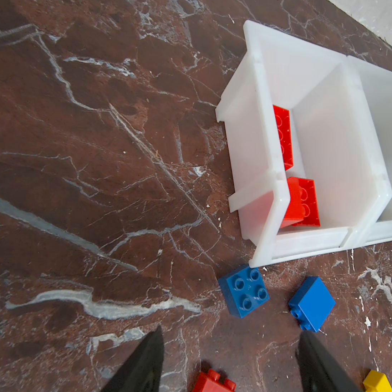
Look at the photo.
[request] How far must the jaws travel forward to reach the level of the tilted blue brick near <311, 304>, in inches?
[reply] 4.2 in
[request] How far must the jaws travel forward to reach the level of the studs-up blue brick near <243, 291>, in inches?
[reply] 3.5 in
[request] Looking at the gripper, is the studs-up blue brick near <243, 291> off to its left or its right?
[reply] right
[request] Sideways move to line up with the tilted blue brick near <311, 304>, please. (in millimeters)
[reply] right: 79 mm
